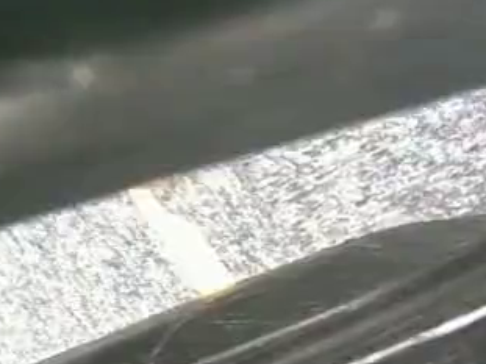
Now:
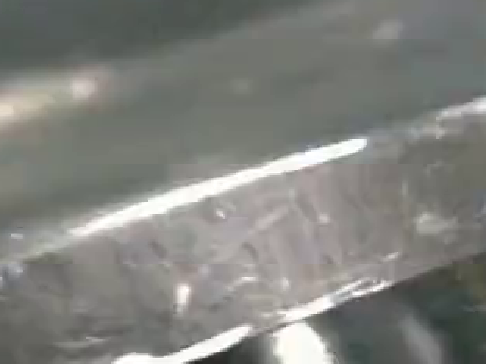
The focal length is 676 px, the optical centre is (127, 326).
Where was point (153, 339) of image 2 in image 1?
out of view
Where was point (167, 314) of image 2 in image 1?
out of view
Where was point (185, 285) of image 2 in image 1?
out of view
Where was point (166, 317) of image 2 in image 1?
out of view
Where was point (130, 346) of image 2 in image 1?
out of view
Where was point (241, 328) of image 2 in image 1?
out of view
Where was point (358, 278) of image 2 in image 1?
out of view
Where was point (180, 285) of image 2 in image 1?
out of view
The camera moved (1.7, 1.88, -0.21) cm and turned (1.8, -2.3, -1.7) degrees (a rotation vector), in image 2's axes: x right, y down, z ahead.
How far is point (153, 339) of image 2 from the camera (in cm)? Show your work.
Same point in image 1: out of view, so can't triangulate
Estimated depth: about 6.3 cm
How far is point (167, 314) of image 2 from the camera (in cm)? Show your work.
Same point in image 1: out of view, so can't triangulate
Estimated depth: about 6.2 cm
